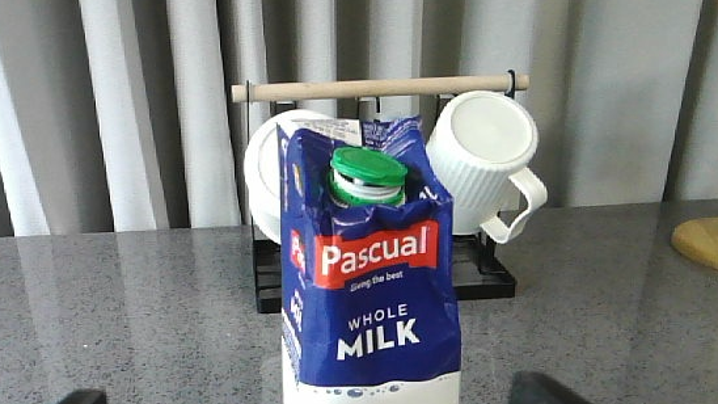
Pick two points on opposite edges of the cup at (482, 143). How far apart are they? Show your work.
Real size: about 11.9 cm
Endpoints: (466, 93), (513, 236)
Apparent size = sqrt((513 - 466)^2 + (236 - 93)^2) = 151 px
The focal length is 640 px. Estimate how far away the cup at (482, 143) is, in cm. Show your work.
Distance = focal length * real size / apparent size = 640 * 11.9 / 151 = 50.4 cm
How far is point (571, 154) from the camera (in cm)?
74.9
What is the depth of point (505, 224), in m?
0.532
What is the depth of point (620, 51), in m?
0.688
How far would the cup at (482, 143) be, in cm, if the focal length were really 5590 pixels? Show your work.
Distance = focal length * real size / apparent size = 5590 * 11.9 / 151 = 440.5 cm
